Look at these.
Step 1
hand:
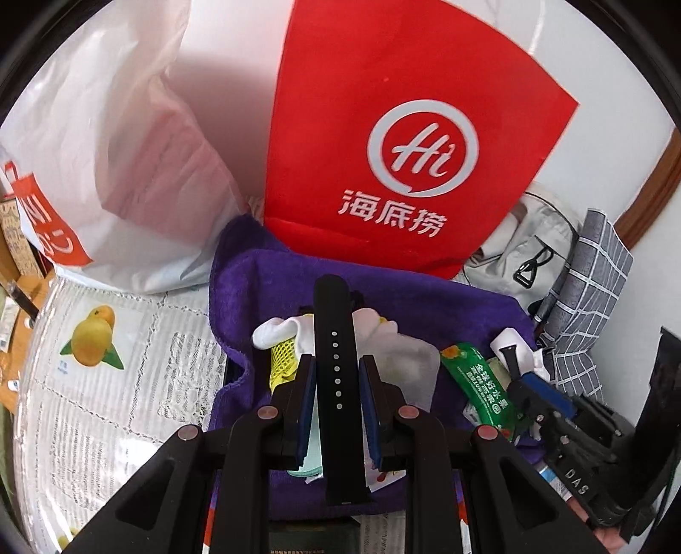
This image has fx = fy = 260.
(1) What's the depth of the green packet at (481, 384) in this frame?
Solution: approx. 22.1 cm
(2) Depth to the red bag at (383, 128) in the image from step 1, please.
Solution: approx. 15.1 cm
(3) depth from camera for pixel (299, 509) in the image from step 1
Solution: approx. 12.9 cm
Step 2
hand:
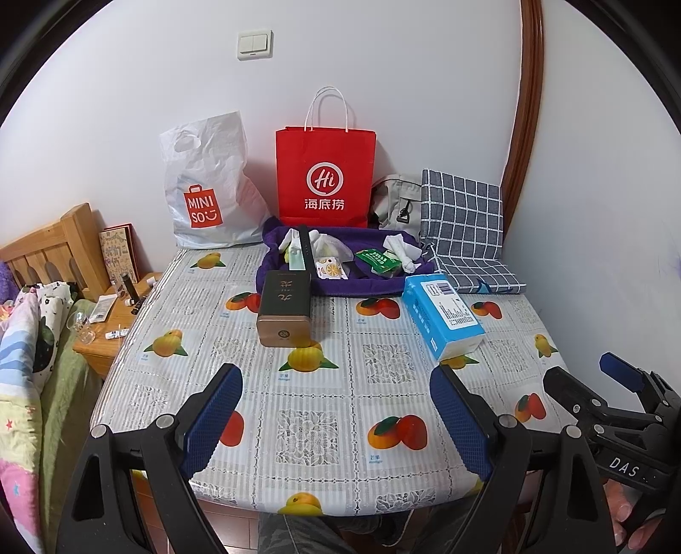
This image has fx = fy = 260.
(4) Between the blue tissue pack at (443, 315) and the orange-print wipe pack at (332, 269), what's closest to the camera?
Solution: the blue tissue pack
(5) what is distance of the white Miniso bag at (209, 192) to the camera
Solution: approx. 47.2 cm
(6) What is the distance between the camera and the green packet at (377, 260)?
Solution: approx. 55.3 cm
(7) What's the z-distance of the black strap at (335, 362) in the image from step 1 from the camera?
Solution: approx. 12.1 cm
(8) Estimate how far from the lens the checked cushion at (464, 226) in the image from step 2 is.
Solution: approx. 59.8 cm
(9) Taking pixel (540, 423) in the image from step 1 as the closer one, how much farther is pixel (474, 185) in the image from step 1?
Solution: approx. 5.7 cm
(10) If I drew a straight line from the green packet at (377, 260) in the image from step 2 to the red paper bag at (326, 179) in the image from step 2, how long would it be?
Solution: approx. 22.6 cm
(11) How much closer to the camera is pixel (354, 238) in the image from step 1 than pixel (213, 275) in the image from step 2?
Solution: 28.3 cm
